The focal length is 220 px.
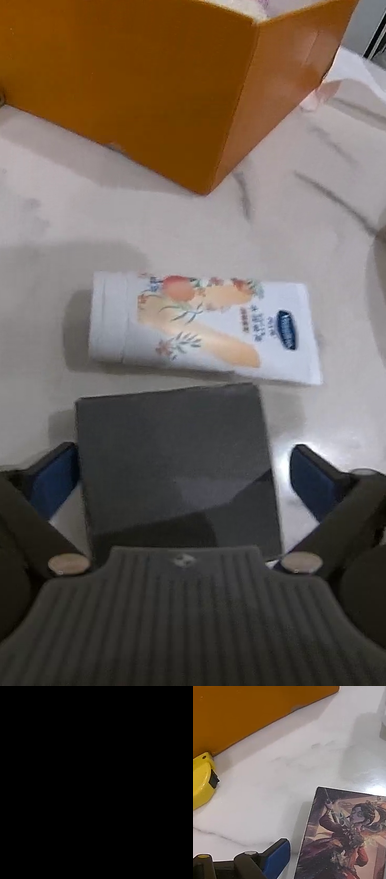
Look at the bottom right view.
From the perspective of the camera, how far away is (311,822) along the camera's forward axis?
14.8 cm

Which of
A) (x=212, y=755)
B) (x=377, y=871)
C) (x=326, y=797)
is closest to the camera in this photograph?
(x=377, y=871)

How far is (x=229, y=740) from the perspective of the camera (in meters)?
0.23

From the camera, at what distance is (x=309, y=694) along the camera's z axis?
0.24 m

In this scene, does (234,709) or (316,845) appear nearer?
(316,845)

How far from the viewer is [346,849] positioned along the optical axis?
0.431 ft

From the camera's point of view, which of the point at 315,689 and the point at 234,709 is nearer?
the point at 234,709

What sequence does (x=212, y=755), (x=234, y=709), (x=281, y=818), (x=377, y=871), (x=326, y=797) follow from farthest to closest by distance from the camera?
1. (x=212, y=755)
2. (x=234, y=709)
3. (x=281, y=818)
4. (x=326, y=797)
5. (x=377, y=871)

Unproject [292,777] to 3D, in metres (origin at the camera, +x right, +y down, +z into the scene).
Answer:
(0.003, -0.004, 0.201)

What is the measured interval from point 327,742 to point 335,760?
0.03 meters

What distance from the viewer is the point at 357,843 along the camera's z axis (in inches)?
5.19

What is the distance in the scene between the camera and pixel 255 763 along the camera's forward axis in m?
0.22

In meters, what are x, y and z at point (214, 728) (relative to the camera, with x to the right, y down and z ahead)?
(-0.080, -0.055, 0.213)

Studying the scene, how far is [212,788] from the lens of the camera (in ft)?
0.67

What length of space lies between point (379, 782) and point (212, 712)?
17.4 cm

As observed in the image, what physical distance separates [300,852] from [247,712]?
15.4 cm

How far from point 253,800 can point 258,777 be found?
0.082 ft

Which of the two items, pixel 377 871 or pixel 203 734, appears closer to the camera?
pixel 377 871

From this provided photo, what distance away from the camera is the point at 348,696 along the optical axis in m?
0.25

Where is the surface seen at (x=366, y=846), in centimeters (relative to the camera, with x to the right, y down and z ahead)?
(4.9, 4.2, 13.0)

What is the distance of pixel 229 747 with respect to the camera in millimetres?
242

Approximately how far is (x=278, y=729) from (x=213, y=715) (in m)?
0.08

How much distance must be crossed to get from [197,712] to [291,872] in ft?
0.54
